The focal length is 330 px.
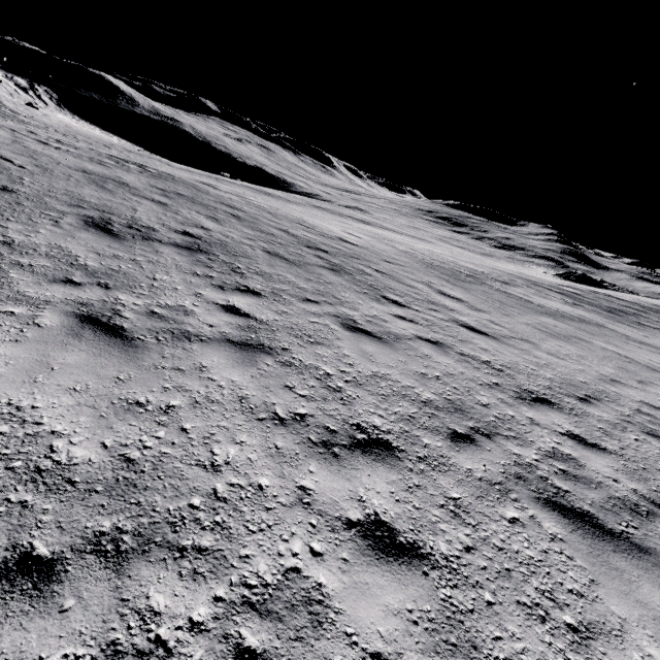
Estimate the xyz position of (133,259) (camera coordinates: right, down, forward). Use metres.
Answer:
(-3.63, -1.31, 6.11)

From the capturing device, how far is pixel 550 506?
348 centimetres

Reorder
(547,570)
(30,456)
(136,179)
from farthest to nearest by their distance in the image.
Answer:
1. (136,179)
2. (547,570)
3. (30,456)

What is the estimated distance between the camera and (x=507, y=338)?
9.02 m

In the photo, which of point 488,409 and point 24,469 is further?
point 488,409

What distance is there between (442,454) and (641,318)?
93.3 feet

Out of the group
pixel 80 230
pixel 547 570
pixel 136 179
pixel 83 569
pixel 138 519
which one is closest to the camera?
pixel 83 569

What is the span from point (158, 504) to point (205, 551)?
488 millimetres

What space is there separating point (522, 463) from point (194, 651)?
3.84 m

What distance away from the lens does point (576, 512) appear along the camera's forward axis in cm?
353

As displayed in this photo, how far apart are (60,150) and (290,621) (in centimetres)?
1673

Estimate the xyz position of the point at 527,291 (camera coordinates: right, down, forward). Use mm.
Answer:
(11380, -2228, 19016)

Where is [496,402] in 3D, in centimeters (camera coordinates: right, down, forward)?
(269, 117, 533)

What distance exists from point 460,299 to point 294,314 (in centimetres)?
777

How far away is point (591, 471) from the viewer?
14.1ft

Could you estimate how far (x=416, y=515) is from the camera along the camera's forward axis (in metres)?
2.91

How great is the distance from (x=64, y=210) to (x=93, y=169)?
18.0ft

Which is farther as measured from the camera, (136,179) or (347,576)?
(136,179)

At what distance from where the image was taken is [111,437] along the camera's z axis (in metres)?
2.71

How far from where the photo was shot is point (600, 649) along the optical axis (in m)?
2.31

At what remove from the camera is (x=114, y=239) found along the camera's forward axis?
6625 mm

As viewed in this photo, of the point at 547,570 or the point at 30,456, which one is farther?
the point at 547,570

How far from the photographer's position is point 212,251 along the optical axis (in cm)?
795
